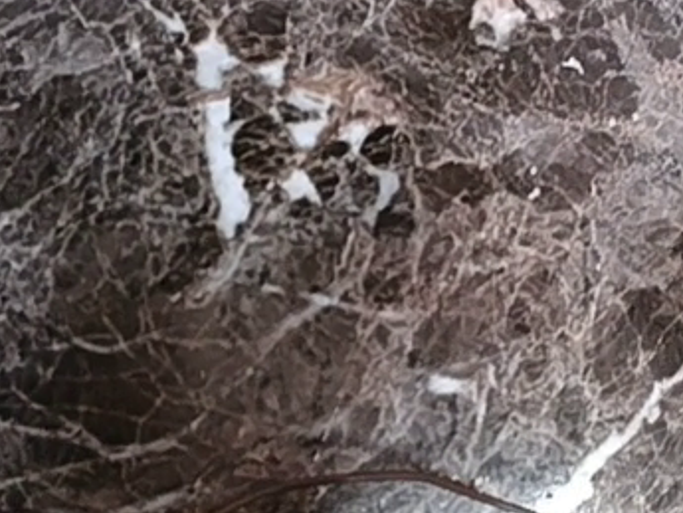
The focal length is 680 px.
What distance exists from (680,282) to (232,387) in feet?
0.371

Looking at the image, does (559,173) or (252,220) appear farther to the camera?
(559,173)

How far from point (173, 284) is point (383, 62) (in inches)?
2.44

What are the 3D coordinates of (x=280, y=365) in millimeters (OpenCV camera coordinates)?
(-11, 20, 123)

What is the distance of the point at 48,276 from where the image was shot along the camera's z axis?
0.366ft

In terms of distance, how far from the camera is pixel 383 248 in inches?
5.20

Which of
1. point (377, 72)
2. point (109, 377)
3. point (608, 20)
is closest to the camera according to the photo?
point (109, 377)

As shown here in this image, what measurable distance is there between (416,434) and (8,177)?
0.091m

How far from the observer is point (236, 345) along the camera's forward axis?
0.397 ft

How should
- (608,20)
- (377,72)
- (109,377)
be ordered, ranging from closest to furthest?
(109,377) → (377,72) → (608,20)

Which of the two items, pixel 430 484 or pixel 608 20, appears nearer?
pixel 430 484

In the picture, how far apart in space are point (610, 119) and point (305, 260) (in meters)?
0.085

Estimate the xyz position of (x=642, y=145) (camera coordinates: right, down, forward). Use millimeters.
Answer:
(75, -28, 158)

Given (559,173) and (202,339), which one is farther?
(559,173)

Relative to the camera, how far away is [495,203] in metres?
0.141

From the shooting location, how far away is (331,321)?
127 mm

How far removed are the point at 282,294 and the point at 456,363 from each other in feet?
0.126

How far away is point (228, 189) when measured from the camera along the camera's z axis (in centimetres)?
12.3

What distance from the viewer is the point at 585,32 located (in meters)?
0.156

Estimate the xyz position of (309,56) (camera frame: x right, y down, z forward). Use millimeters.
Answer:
(-6, -40, 131)

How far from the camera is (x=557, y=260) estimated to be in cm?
14.5

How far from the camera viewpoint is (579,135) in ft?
0.495
